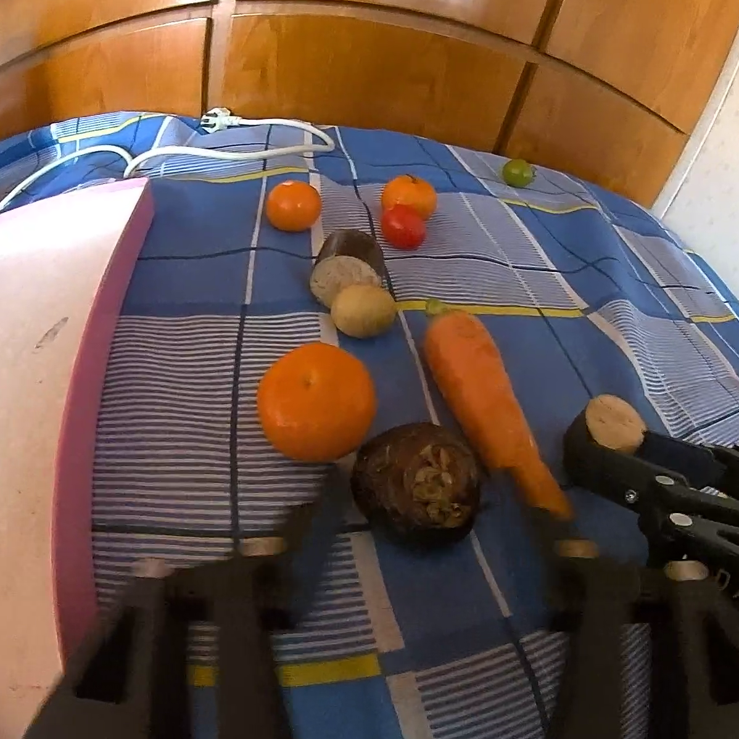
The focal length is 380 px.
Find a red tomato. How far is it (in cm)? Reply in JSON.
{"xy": [403, 227], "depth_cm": 22.5}
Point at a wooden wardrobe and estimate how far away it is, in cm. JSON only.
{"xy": [360, 68], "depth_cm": 32.9}
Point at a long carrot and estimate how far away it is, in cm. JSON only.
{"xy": [477, 395], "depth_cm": 14.3}
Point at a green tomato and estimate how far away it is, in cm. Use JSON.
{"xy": [519, 171], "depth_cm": 35.3}
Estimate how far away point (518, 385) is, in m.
0.18
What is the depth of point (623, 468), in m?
0.12
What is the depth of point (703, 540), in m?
0.07
